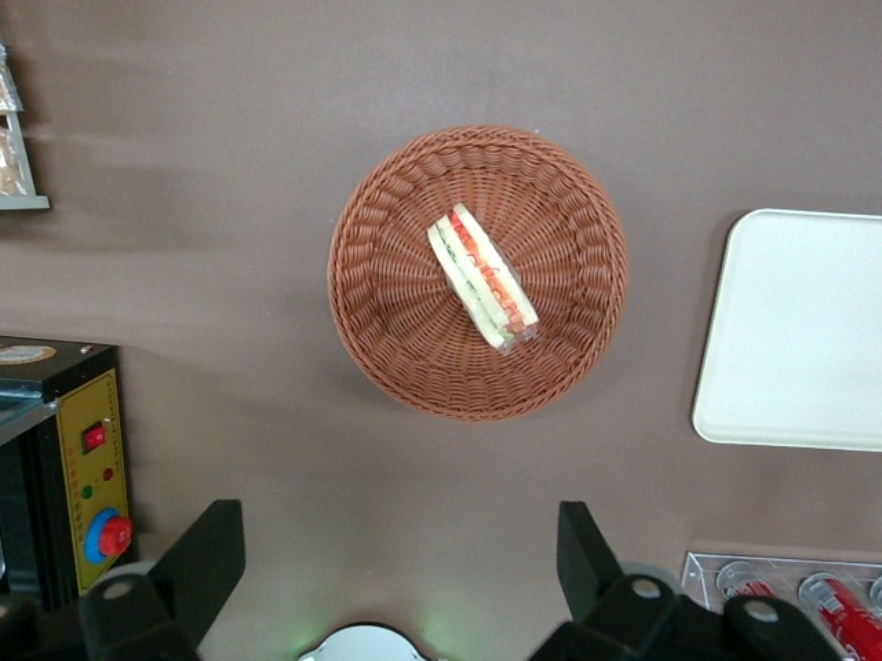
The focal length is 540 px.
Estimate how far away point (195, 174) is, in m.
0.55
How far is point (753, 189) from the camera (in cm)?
54.8
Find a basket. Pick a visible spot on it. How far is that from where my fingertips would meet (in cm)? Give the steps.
Where the fingertips would meet: pixel (405, 508), depth ≈ 16.3 cm
Basket: pixel (400, 362), depth ≈ 57.7 cm
Ahead = object depth − fingertip depth = 57.7 − 16.3 = 41.4 cm
Right of the fingertips ≈ -3.6 cm
Down from the fingertips ≈ -2.5 cm
Straight-line distance = √(ahead² + right² + down²) = √(41.4² + (-3.6)² + (-2.5)²) = 41.6 cm
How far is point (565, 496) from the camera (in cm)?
64.9
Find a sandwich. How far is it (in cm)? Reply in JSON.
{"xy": [481, 277], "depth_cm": 48.5}
